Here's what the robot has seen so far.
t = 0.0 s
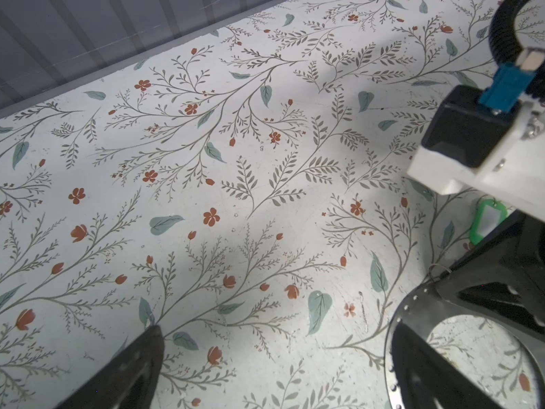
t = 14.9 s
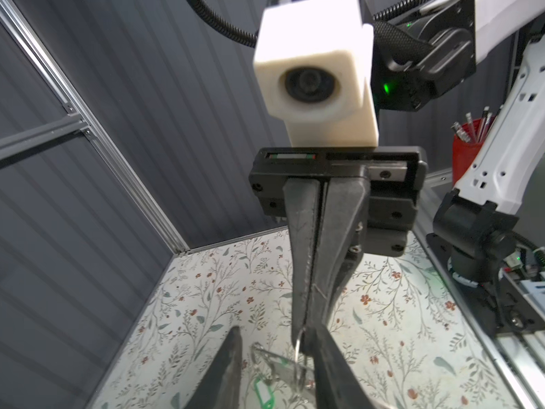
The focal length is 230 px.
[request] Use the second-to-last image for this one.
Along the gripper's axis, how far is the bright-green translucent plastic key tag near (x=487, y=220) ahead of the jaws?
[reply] roughly 4.8 inches
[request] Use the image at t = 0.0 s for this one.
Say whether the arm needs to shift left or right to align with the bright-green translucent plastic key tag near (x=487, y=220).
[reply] right
